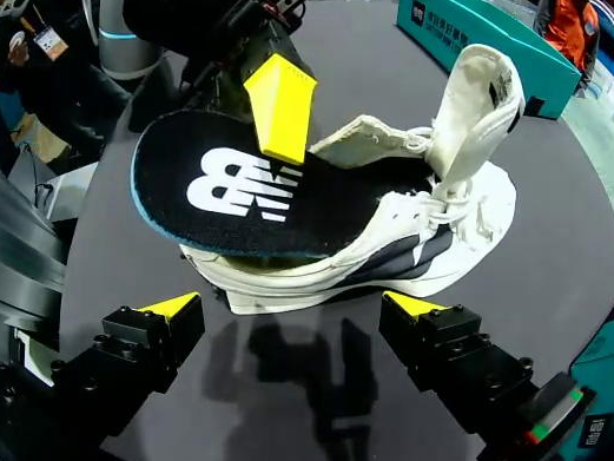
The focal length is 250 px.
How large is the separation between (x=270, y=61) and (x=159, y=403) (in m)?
0.27

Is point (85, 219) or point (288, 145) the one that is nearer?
point (288, 145)

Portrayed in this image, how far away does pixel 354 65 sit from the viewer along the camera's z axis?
34.5 cm

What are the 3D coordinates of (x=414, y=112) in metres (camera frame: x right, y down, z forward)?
(0.149, -0.156, 0.291)

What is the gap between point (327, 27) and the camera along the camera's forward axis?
429mm

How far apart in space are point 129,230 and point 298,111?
0.818ft

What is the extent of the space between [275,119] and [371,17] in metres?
0.68

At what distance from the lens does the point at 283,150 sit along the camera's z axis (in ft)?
0.29

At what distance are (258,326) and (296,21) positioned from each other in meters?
0.22

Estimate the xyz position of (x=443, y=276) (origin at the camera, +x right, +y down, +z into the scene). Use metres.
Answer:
(0.107, 0.038, 0.173)

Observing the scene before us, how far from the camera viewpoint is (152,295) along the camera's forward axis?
203mm

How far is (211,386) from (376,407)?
0.443 feet

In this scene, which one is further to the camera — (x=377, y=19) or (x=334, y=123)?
(x=377, y=19)

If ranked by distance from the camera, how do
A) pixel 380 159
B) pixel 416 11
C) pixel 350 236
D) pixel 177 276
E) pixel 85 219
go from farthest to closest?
pixel 416 11
pixel 85 219
pixel 177 276
pixel 380 159
pixel 350 236

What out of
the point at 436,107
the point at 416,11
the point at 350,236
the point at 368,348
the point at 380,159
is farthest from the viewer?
the point at 416,11

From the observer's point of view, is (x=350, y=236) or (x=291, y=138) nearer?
(x=291, y=138)

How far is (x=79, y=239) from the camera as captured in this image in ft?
0.75

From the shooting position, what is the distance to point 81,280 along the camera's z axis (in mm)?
206

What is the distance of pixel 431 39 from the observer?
341mm

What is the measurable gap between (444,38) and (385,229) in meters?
0.45

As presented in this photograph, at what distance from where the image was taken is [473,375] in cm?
4.7

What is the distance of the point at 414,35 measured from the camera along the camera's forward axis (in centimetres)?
39.4

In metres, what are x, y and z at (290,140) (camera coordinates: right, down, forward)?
(-0.006, -0.034, 0.090)
